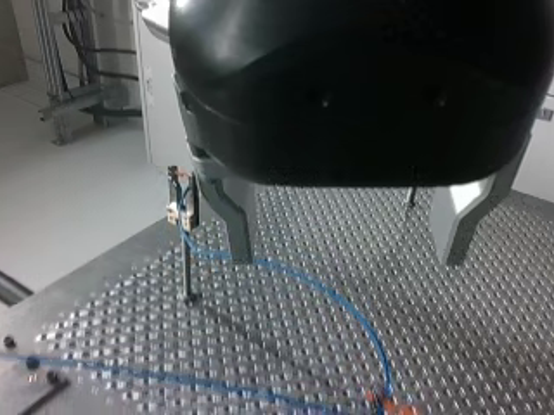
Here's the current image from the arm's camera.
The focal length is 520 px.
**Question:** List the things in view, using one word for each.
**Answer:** gripper, hose, posts, plate, floor, cables

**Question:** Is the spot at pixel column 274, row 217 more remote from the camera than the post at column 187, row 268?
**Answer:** Yes

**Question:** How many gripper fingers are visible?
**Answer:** There are two gripper fingers visible.

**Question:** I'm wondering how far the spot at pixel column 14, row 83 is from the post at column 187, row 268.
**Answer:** 275.5 cm

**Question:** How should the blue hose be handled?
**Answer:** Gently, without kinking or snagging it.

